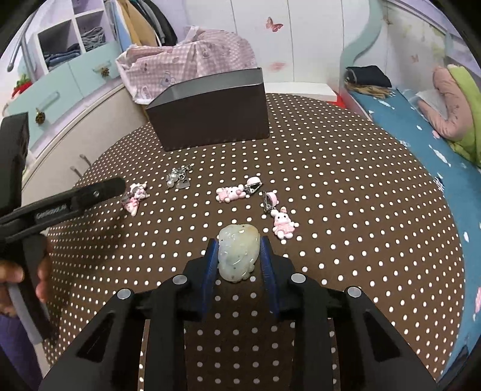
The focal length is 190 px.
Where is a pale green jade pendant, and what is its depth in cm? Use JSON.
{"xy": [239, 251], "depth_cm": 12.1}
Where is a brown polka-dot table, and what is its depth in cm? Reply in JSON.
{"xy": [361, 210], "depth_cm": 13.0}
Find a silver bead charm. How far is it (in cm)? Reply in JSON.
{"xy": [179, 177], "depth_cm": 18.8}
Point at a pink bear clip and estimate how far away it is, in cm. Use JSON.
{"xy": [236, 191], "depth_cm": 15.7}
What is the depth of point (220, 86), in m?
0.240
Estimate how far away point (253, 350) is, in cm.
8.6
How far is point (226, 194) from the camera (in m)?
0.161
